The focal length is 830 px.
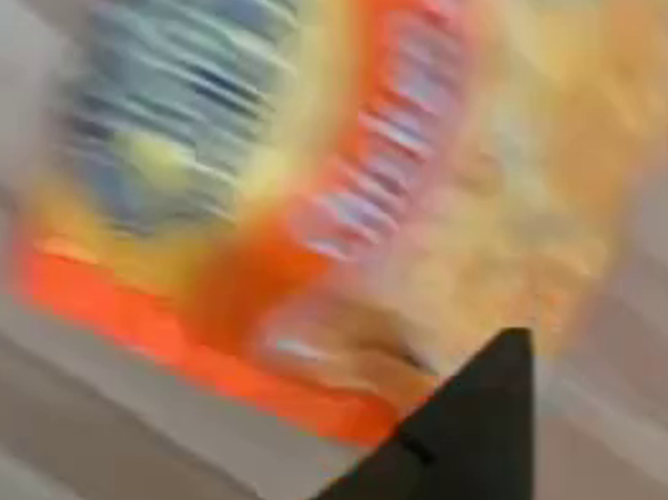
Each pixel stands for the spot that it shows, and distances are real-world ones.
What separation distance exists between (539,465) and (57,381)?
0.444 ft

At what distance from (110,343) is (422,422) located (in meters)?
0.175

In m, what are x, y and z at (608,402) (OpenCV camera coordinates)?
(0.069, 0.039, 0.201)

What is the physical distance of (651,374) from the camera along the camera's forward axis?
193 millimetres

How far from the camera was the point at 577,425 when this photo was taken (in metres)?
0.208

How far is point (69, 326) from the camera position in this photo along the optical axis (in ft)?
0.789

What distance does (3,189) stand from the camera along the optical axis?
8.80 inches

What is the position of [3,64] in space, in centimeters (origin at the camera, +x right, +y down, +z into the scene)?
(-7.1, -4.2, 20.5)

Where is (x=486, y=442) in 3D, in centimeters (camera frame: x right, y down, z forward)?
(1.3, 1.7, 7.2)

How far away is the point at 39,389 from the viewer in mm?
257

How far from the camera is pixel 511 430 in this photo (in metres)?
0.076

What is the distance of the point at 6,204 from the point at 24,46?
0.043 m

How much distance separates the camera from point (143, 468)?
0.262 meters

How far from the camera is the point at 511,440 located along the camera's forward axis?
7.5 cm

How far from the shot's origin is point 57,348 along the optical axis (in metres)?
0.247

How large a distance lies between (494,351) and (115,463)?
0.194m
